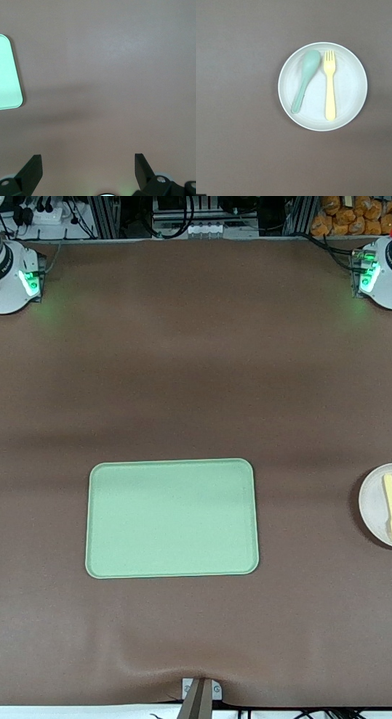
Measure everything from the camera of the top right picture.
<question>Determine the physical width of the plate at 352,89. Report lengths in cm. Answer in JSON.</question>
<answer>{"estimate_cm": 20.4}</answer>
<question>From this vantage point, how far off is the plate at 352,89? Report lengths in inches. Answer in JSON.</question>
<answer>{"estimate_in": 22.5}</answer>
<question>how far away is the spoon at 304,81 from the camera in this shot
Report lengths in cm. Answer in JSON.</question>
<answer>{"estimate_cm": 57.0}</answer>
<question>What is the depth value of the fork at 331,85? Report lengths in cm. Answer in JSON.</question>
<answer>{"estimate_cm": 56.9}</answer>
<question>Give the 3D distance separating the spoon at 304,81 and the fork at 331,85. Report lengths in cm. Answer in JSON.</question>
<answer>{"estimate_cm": 6.2}</answer>
